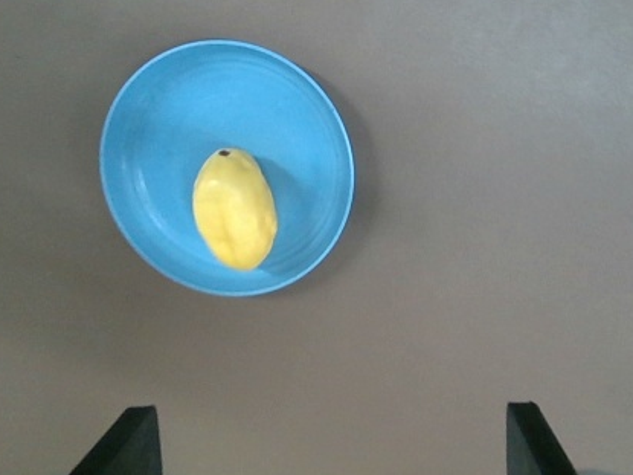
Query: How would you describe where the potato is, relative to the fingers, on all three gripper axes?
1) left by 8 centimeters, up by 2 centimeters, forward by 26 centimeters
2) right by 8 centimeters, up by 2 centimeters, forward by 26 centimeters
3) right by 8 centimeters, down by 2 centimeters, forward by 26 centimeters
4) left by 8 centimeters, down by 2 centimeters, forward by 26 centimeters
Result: 1)
